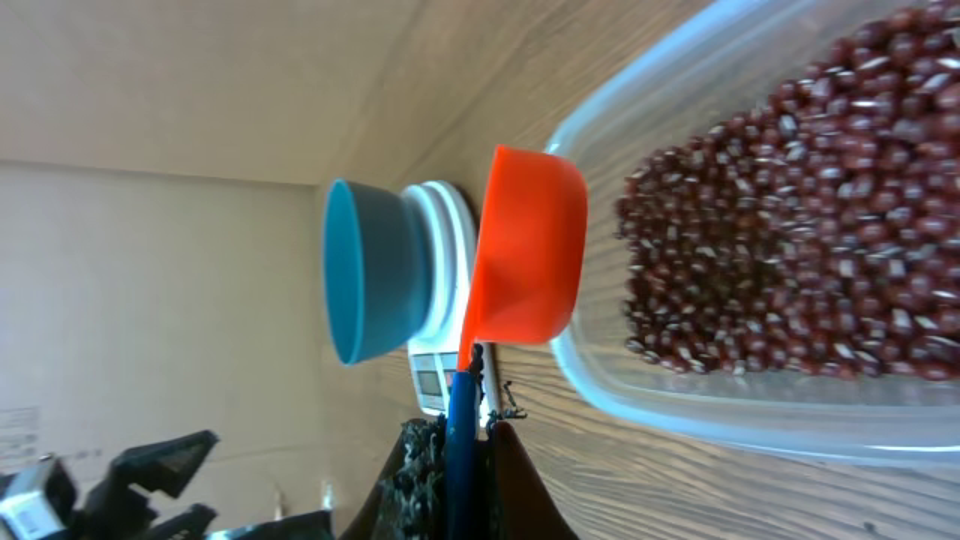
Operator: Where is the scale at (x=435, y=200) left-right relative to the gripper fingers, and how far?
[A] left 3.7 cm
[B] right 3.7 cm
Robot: [A] left 3.7 cm
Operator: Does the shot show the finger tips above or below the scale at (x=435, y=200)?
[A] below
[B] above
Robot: [A] below
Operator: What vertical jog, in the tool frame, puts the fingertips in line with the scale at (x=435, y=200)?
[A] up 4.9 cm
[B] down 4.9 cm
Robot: [B] down 4.9 cm
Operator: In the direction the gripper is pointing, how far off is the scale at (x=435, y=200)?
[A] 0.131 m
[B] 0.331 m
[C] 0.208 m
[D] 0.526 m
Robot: [B] 0.331 m
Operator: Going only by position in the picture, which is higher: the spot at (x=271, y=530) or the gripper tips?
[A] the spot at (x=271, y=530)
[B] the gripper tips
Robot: [B] the gripper tips
